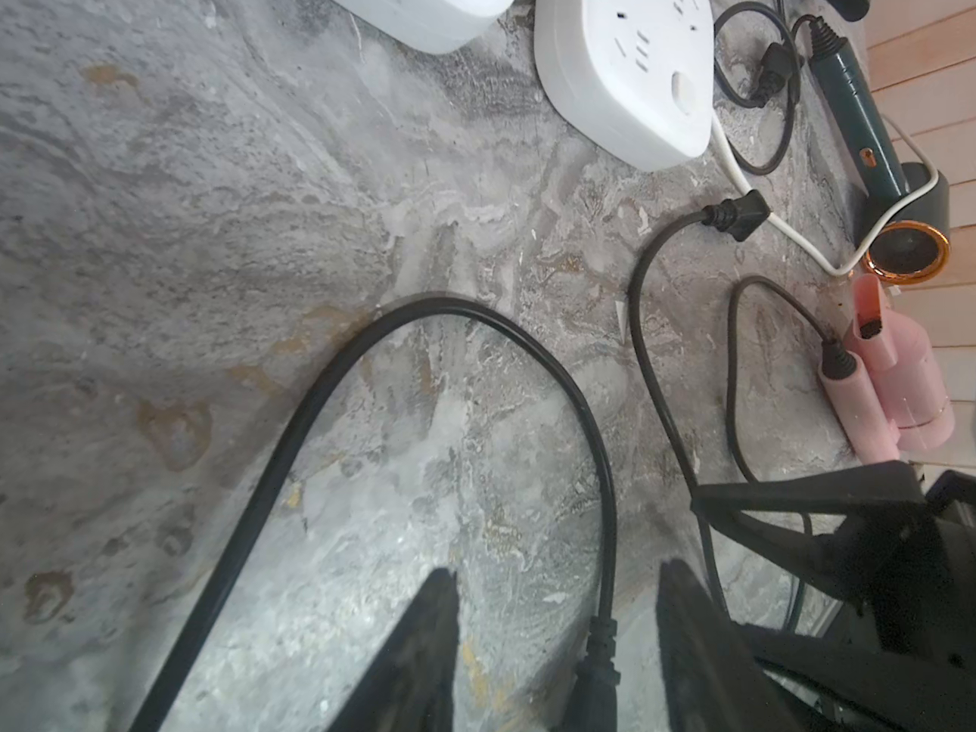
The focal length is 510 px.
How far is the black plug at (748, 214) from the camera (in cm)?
29.5
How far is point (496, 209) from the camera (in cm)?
18.4
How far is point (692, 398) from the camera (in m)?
0.267
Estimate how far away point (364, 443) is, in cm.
14.3
